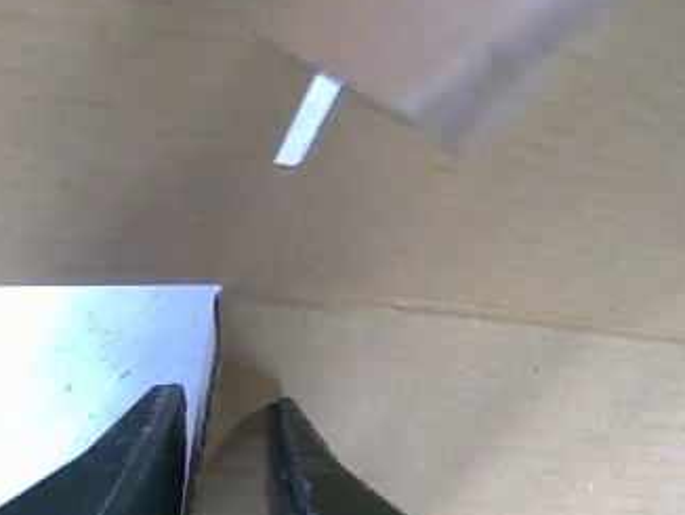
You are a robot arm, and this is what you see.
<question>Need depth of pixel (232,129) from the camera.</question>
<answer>Close to 5.5 in.</answer>
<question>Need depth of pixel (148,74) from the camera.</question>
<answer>Close to 5.2 in.</answer>
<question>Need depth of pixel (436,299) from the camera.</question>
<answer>Close to 6.4 in.</answer>
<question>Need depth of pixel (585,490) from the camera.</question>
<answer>Close to 7.2 in.</answer>
